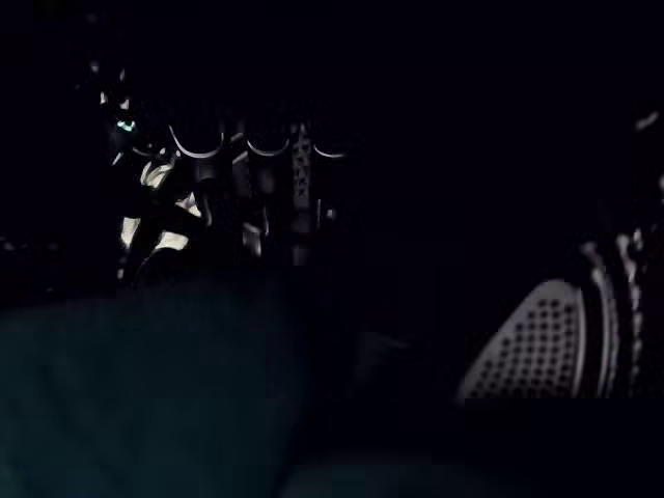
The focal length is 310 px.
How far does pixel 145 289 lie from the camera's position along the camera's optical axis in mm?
54

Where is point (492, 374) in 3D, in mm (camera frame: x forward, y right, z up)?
(77, 38, -28)

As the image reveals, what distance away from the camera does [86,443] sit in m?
0.038

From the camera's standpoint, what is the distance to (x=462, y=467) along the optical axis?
0.150ft

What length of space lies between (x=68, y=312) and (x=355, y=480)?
48mm

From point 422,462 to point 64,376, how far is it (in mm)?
50

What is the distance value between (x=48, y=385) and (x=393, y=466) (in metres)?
0.047

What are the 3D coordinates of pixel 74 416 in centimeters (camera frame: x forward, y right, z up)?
(3.9, -3.3, -2.0)

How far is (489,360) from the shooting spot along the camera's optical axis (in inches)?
3.10

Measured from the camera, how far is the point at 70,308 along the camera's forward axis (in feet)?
0.156

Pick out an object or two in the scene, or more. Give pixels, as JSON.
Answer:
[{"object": "perforated drum paddle", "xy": [534, 342]}, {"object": "dark teal cloth", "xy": [135, 384]}]

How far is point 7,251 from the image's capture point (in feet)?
0.380

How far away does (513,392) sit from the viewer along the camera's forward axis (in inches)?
2.98

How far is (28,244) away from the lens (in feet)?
0.394
